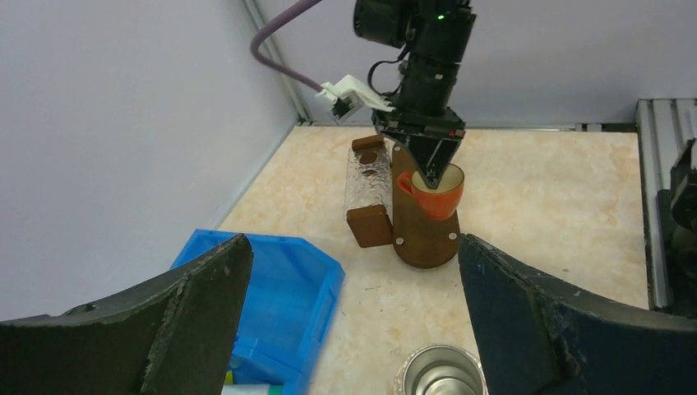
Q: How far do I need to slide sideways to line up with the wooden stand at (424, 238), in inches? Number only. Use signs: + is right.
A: 4.1
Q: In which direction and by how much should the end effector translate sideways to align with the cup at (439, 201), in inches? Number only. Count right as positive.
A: 4.0
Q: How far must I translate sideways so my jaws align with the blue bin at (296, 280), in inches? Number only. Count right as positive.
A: -3.7
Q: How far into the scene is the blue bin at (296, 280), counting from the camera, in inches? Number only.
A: 22.4
